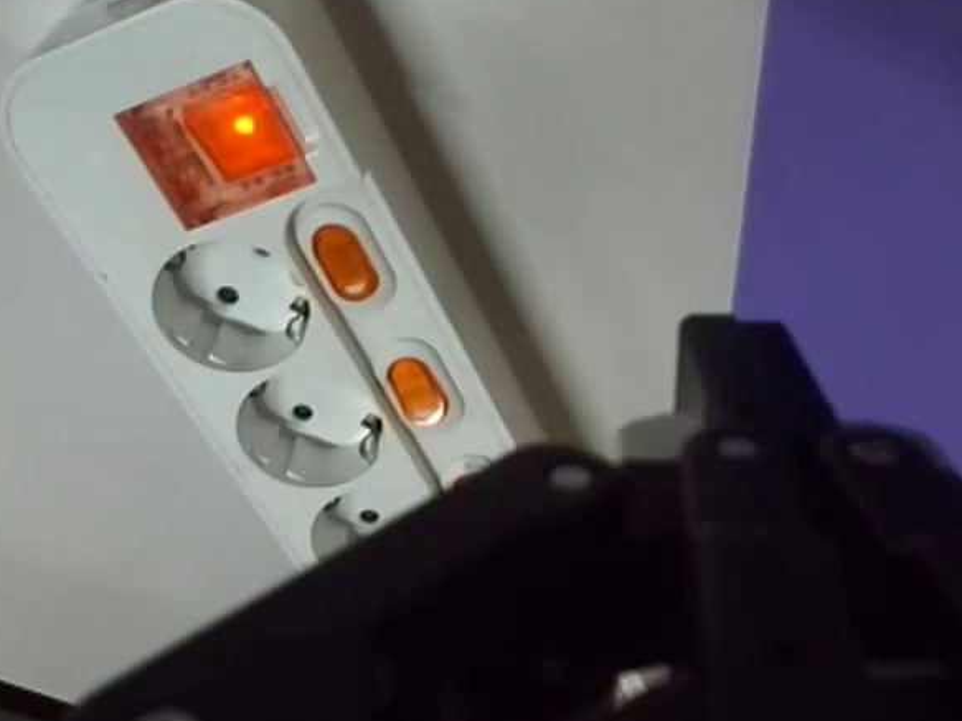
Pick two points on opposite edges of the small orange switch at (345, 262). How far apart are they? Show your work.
Physical size ≈ 2.1 cm
Endpoints: (324, 227), (367, 299)
Apparent size = √((367 − 324)² + (299 − 227)²) = 84 px
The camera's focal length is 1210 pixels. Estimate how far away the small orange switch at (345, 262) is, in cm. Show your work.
Distance = focal length × physical size / apparent size = 1210 × 2.1 / 84 = 30.2 cm
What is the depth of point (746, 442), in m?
0.13
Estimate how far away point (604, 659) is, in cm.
12.5
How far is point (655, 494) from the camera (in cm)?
12.8
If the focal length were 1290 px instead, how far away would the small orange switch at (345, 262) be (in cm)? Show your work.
Distance = focal length × physical size / apparent size = 1290 × 2.1 / 84 = 32.2 cm
